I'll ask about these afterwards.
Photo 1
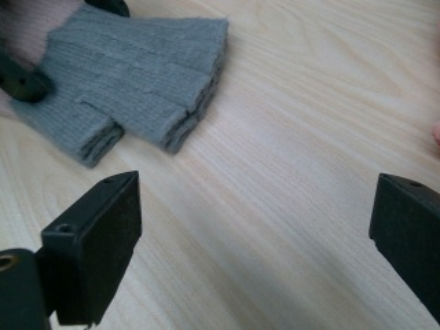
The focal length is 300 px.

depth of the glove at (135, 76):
18 cm
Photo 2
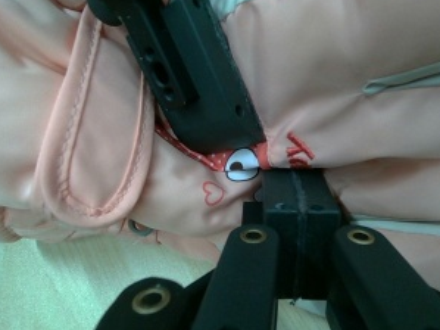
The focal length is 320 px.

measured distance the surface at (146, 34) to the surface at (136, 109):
3 cm
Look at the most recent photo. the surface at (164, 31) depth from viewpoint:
8 cm
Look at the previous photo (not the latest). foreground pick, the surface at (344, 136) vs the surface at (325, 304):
The surface at (325, 304)
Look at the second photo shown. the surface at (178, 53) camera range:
9 cm
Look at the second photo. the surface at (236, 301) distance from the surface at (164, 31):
7 cm
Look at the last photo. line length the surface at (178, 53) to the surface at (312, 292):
7 cm
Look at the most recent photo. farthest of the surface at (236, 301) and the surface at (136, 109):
The surface at (136, 109)
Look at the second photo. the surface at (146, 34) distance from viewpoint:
8 cm
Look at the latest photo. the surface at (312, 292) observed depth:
8 cm
